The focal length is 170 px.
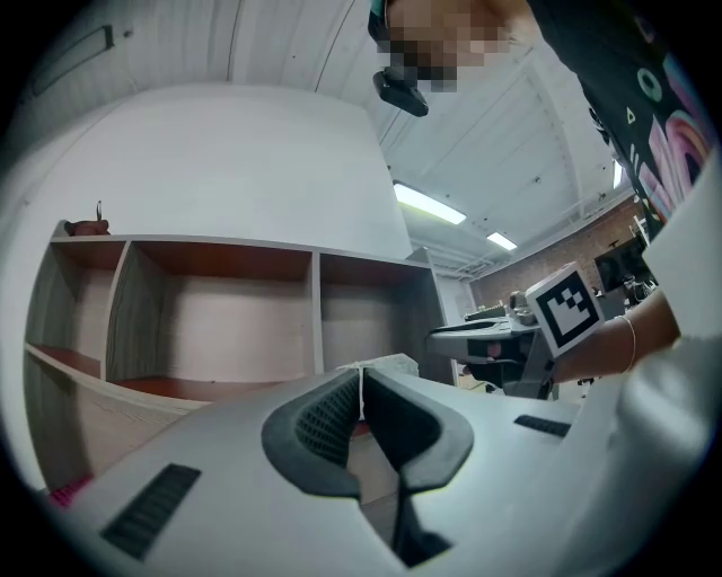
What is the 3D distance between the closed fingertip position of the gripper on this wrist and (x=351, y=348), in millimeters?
273

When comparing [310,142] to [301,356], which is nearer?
[301,356]

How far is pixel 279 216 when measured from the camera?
0.43 meters

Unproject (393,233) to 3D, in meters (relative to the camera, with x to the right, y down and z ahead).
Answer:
(0.121, -0.190, 0.595)

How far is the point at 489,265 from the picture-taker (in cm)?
507.8

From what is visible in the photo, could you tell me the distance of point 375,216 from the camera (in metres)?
0.59

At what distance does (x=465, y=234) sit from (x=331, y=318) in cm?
430.9

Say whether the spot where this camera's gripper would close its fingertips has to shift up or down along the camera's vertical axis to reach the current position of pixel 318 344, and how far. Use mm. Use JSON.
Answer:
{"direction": "down", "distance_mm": 29}

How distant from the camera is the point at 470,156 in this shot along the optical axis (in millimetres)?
1770

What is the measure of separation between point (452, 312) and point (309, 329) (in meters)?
5.62

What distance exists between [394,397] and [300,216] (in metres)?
0.50

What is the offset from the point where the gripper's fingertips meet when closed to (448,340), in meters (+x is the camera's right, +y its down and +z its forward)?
(0.101, 0.014, 0.081)

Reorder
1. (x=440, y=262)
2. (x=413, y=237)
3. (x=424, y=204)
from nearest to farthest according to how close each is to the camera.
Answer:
(x=424, y=204)
(x=413, y=237)
(x=440, y=262)

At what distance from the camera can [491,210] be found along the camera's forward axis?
2795 millimetres

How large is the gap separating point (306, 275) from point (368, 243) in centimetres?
25.9

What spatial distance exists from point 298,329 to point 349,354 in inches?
4.89

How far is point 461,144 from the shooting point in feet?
5.34

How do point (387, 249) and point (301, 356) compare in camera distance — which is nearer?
point (301, 356)

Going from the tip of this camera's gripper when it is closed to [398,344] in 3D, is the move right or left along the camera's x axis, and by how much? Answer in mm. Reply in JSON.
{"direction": "right", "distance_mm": 93}

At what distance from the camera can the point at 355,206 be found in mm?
569

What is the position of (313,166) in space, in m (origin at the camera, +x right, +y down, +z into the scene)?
(-0.181, -0.466, 0.566)

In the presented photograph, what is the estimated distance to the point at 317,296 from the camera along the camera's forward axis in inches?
10.07

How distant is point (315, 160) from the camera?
0.58 m

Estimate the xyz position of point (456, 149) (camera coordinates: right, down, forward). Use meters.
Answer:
(1.273, -1.811, 1.700)

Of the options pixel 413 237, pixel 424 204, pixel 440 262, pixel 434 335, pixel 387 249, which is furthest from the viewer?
pixel 440 262

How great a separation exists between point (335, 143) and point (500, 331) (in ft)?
3.23

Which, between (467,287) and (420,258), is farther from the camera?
(467,287)
